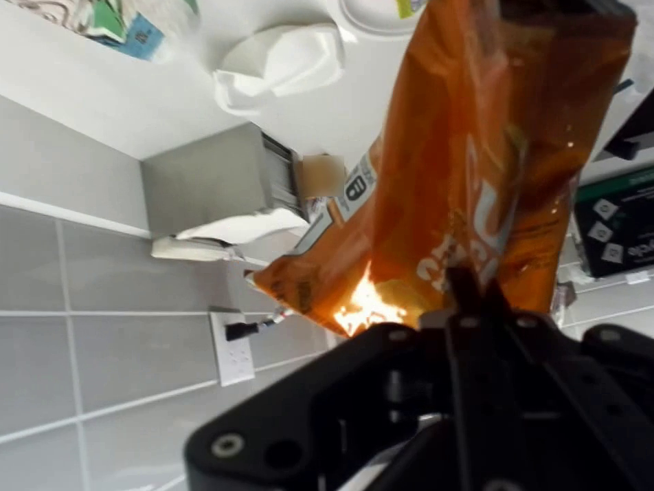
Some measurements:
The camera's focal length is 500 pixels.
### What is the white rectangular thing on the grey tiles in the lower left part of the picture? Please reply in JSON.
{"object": "power socket plate"}

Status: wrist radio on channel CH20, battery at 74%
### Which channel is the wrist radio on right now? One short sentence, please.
The wrist radio is on channel CH20.

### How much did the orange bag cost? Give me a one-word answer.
Unknown

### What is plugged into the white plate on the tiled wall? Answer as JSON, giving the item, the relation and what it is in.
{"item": "black plug", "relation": "in", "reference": "white socket plate"}

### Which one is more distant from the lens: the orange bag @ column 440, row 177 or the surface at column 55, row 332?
the surface at column 55, row 332

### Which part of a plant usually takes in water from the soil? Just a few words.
The roots

